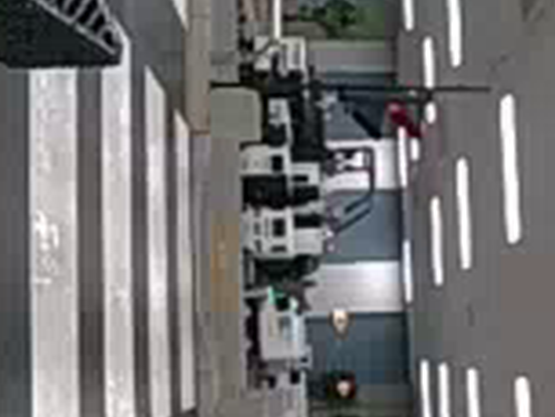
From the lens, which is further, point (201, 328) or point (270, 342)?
point (270, 342)

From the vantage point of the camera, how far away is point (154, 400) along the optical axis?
498.1cm

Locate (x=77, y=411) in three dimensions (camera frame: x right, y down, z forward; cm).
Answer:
(-84.9, 88.9, 354.2)

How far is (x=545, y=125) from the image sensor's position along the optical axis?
5546 millimetres

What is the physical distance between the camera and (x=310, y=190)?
10.124 metres

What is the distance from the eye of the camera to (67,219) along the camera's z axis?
11.698 feet

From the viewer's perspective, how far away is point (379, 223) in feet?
39.298

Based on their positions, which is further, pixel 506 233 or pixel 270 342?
pixel 270 342

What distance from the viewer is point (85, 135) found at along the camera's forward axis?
3914 mm

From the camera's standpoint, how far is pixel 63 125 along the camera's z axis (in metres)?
3.611

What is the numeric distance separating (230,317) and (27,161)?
4.573 metres

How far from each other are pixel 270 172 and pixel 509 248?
348.0 cm

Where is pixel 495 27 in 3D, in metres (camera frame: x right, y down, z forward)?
(1.992, -1.655, 7.113)

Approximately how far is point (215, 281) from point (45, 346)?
4.083m

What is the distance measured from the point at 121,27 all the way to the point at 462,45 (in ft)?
16.024

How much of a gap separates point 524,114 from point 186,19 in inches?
112.41

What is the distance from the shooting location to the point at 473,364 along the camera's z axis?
329.66 inches

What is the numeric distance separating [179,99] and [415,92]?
1940mm

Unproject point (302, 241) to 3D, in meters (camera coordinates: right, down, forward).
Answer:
(0.354, 0.422, 10.039)

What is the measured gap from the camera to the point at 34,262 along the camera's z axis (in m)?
3.158
